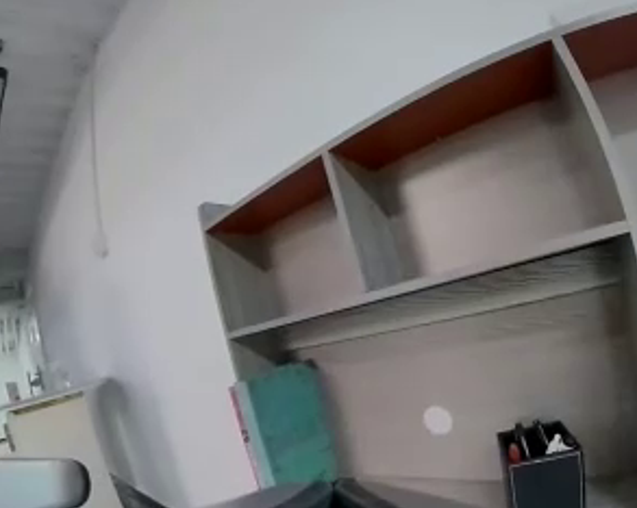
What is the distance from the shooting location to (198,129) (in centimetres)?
89.2

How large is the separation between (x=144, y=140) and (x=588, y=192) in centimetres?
127.3

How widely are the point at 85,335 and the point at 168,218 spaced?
1277 millimetres

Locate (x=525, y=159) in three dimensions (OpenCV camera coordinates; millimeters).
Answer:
(281, -141, 413)

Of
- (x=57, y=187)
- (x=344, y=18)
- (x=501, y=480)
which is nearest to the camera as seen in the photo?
(x=501, y=480)

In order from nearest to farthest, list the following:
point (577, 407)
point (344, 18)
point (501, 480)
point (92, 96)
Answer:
point (577, 407), point (501, 480), point (344, 18), point (92, 96)

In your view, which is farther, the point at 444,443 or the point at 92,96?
the point at 92,96

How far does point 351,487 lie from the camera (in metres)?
0.090

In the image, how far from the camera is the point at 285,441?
1.704ft

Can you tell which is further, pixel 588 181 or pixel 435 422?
pixel 435 422

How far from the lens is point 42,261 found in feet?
8.610

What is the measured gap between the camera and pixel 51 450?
0.886m

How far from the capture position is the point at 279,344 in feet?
2.211

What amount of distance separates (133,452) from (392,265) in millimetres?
1656

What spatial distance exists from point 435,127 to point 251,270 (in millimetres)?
444

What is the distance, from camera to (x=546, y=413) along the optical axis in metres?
0.369

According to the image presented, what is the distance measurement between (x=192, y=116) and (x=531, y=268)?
92.5 cm

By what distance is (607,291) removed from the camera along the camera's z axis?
338 millimetres

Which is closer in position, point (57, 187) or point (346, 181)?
point (346, 181)

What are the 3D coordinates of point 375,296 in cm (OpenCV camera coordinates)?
(7.1, 5.2, 40.5)

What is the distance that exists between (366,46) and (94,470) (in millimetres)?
1609

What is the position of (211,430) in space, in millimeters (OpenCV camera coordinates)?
(-331, 524, 873)

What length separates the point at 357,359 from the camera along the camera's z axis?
0.568 metres
